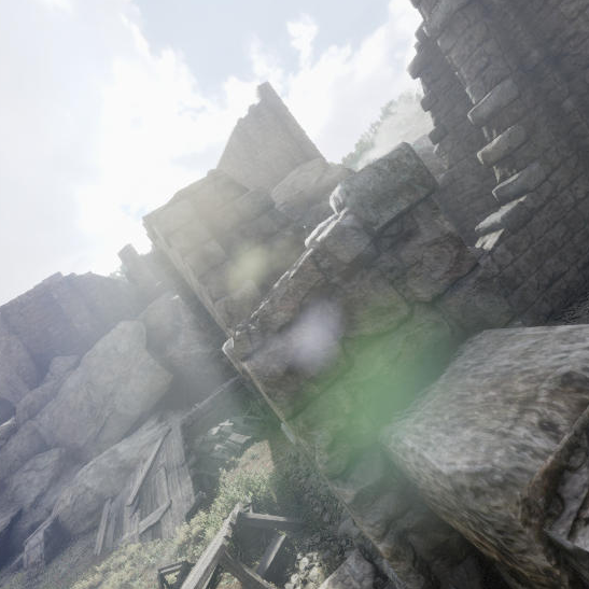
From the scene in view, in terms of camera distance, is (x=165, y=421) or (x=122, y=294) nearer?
(x=165, y=421)

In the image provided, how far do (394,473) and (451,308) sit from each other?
2.74 ft

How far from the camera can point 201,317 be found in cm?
1047

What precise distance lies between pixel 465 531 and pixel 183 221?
5.76 m

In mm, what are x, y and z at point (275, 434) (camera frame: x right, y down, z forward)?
(-620, 4275, 10481)

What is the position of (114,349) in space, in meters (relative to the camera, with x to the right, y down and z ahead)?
(-11.16, 3.38, 20.70)

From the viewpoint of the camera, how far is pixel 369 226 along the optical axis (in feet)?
5.57

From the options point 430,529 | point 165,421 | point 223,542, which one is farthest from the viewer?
point 165,421

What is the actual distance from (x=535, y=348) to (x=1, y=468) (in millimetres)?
26879

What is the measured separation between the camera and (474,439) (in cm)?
110

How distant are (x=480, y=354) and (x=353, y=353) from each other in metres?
0.53

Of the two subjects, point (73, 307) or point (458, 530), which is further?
point (73, 307)

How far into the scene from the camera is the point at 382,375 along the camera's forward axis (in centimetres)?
163

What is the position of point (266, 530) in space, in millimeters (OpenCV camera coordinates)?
(-528, 4315, 6257)

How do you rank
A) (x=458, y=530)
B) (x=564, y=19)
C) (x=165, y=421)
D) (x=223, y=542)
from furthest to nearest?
(x=165, y=421)
(x=564, y=19)
(x=223, y=542)
(x=458, y=530)

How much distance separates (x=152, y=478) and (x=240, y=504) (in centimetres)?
621

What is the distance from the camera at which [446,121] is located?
11182 mm

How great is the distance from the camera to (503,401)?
117 cm

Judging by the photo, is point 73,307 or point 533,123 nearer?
point 533,123

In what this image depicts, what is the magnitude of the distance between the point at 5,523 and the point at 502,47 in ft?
84.4

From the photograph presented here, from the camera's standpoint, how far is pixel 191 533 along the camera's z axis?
768cm

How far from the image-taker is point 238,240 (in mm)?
6284

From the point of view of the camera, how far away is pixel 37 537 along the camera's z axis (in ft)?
38.9
